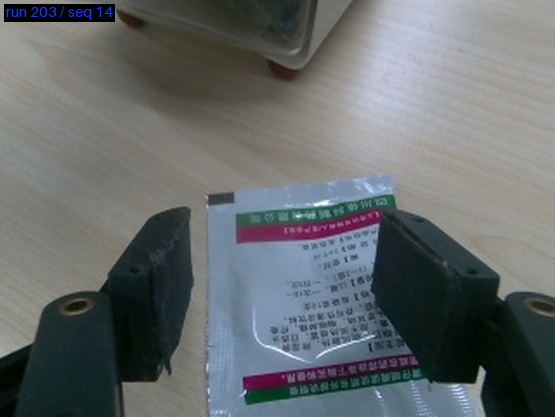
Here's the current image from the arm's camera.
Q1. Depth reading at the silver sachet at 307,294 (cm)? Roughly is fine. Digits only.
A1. 12

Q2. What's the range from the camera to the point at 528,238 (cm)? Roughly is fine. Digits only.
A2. 15

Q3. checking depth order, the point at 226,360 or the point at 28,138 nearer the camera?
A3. point at 226,360

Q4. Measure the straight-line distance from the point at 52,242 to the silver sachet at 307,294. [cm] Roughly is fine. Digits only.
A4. 9

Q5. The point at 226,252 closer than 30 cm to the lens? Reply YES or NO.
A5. YES

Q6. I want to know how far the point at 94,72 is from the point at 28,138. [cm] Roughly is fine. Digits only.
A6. 5

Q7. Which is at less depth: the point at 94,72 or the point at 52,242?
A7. point at 52,242

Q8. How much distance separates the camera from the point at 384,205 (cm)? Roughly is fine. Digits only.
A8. 14

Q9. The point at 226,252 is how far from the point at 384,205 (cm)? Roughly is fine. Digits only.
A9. 6

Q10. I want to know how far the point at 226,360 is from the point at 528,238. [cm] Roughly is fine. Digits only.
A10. 12

